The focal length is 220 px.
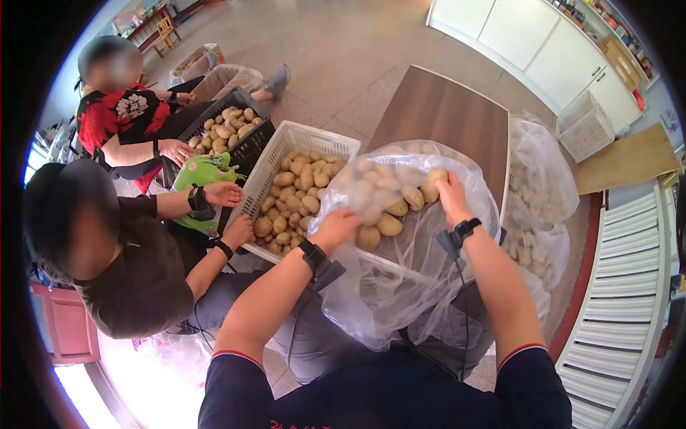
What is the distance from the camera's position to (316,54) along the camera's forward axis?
124.3 cm

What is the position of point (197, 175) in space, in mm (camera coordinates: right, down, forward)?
(-491, -148, 522)

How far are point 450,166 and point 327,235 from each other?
357 mm

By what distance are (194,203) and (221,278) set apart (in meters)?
0.231

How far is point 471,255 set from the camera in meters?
0.401

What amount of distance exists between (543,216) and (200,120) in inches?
67.79

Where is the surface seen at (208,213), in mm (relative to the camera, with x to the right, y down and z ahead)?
(-424, -31, 513)

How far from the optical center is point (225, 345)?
0.856 feet

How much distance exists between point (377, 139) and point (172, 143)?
2.642 ft

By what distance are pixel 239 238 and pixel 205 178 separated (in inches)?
8.46

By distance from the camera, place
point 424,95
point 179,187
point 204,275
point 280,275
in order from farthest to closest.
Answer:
1. point 424,95
2. point 179,187
3. point 204,275
4. point 280,275

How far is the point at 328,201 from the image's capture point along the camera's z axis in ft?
1.854

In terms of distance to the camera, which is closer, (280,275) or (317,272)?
(280,275)

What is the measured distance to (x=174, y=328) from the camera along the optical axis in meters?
0.465

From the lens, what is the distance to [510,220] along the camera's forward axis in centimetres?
86.1

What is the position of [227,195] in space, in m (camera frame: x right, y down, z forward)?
(-0.406, -0.090, 0.585)

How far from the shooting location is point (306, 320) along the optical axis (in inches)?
16.85

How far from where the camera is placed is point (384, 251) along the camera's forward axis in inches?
24.86

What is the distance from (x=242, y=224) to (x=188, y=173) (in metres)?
0.250

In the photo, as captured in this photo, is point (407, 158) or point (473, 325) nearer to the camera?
point (473, 325)

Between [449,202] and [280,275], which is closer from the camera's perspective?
[280,275]

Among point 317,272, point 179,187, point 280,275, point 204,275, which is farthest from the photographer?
point 179,187

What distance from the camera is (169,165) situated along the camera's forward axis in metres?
0.667
